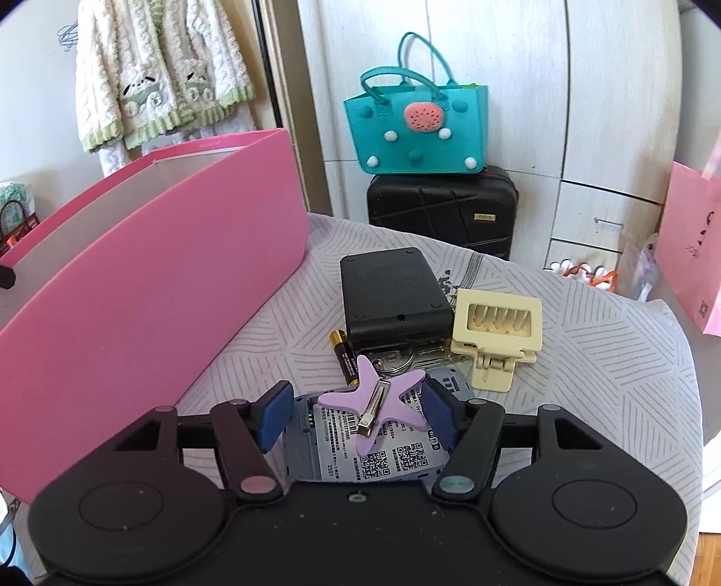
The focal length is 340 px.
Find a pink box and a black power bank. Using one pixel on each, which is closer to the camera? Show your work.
Pink box: pixel (141, 277), depth ≈ 14.7 cm
Black power bank: pixel (394, 299), depth ≈ 20.1 cm
Comparison: 14.7 < 20.1
Answer: pink box
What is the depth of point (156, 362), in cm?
16.6
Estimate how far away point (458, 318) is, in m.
0.18
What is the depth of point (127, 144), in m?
0.73
